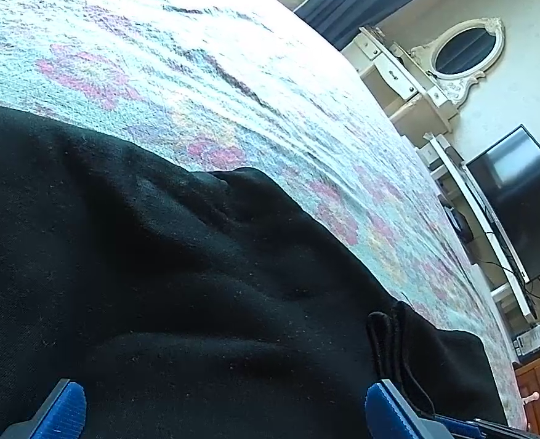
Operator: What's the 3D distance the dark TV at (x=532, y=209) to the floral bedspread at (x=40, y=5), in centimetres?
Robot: about 211.4 cm
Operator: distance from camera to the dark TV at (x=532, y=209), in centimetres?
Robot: about 165.1 cm
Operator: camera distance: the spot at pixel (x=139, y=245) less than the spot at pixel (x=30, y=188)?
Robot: no
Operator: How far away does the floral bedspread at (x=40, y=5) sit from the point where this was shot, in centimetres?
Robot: about 23.6 cm
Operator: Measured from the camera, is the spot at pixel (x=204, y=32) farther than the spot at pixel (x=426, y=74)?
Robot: no
